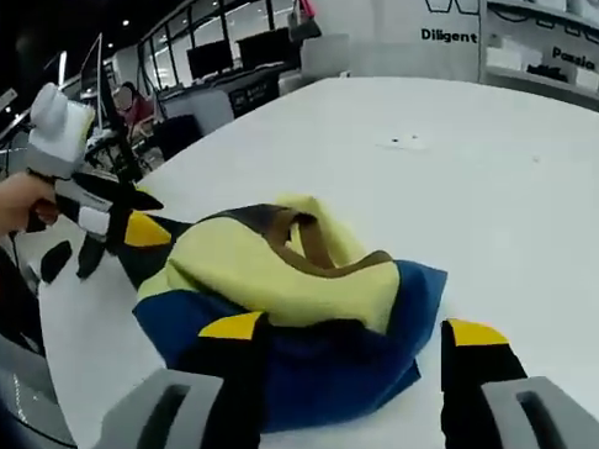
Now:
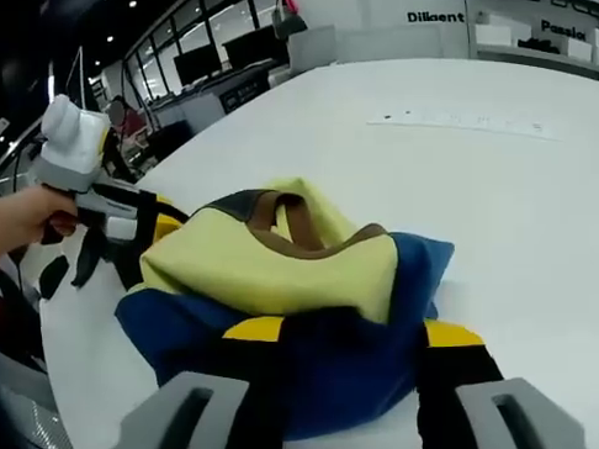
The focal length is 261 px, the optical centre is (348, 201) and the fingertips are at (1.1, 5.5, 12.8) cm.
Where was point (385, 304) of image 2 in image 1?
[386, 320]
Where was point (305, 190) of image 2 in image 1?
[317, 210]
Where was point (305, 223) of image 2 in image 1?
[316, 241]
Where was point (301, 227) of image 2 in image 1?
[313, 244]
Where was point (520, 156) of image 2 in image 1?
[517, 189]
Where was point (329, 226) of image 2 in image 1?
[339, 247]
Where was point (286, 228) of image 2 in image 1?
[299, 244]
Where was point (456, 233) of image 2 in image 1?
[451, 260]
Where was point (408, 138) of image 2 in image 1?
[412, 163]
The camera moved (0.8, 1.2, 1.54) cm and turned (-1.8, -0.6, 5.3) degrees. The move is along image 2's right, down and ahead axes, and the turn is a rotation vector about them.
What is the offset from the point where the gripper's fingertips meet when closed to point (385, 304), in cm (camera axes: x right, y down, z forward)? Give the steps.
Match in image 1: (386, 320)
Lens distortion: too large to triangulate
Estimated depth ≈ 9.9 cm
Right of the camera ≈ 1.5 cm
Down from the camera ≈ 4.1 cm
From the fingertips = (right, down, depth) - fingertips = (1.5, 4.1, 9.9) - (1.1, 5.5, 12.8) = (0.4, -1.4, -2.9) cm
Between the fingers? maybe
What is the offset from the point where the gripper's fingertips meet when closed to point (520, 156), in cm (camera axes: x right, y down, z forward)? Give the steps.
Match in image 1: (517, 189)
Lens distortion: too large to triangulate
Estimated depth ≈ 24.4 cm
Right of the camera ≈ 19.4 cm
Down from the camera ≈ -5.1 cm
From the fingertips = (right, down, depth) - fingertips = (19.4, -5.1, 24.4) - (1.1, 5.5, 12.8) = (18.3, -10.6, 11.6) cm
Between the fingers? no
